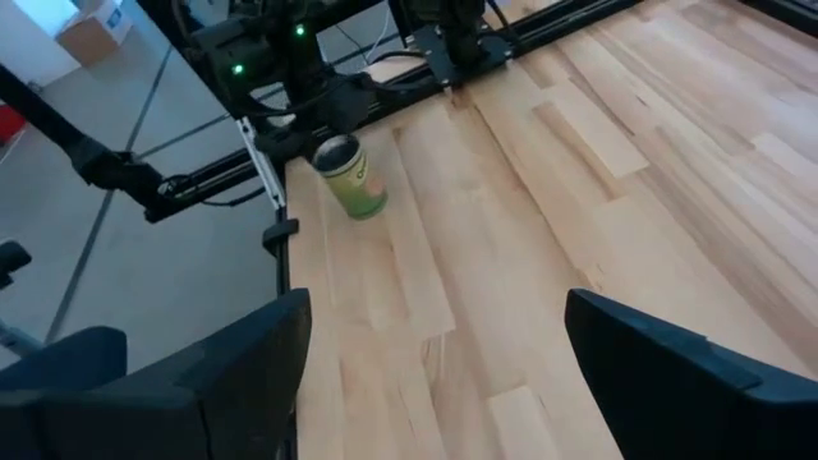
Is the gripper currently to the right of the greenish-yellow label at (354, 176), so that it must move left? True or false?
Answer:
true
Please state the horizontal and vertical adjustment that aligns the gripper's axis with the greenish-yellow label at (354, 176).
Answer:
7.7 cm left, then 6.4 cm down
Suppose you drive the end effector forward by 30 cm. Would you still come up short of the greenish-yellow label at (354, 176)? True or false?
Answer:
true
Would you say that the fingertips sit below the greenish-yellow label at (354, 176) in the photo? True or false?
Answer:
true
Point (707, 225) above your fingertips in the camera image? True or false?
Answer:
true
